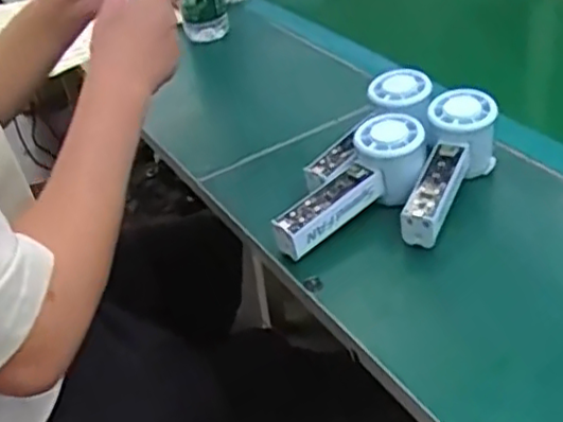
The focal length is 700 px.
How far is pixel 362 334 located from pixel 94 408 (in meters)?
0.406

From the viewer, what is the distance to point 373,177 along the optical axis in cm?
58.2

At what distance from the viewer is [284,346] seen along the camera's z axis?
1.006 metres

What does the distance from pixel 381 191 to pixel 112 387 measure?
41.7 cm

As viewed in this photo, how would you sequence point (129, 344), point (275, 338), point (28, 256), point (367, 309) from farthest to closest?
point (275, 338) > point (129, 344) > point (367, 309) > point (28, 256)

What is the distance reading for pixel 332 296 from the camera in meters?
0.545

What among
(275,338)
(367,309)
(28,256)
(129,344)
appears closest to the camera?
(28,256)

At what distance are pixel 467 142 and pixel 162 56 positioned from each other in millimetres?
279

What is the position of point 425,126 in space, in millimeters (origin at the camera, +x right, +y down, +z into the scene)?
(127, -74, 614)

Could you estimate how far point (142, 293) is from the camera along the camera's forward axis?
867 millimetres

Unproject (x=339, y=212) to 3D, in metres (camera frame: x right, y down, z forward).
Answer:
(0.048, 0.001, 0.572)

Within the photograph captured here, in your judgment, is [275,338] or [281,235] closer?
[281,235]

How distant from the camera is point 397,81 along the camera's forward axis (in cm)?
66.4

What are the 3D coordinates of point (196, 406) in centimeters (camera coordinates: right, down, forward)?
(-10.5, 24.3, 87.6)

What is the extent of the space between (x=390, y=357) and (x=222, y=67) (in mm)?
626

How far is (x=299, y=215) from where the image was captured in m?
0.558

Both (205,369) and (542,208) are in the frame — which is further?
(205,369)

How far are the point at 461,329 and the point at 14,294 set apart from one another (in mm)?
343

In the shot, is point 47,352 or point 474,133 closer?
point 47,352

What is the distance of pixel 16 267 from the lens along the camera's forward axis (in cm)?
46.1

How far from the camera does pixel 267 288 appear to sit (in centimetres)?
145.3

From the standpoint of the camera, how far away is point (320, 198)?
1.867 feet

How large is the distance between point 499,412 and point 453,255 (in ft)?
0.435
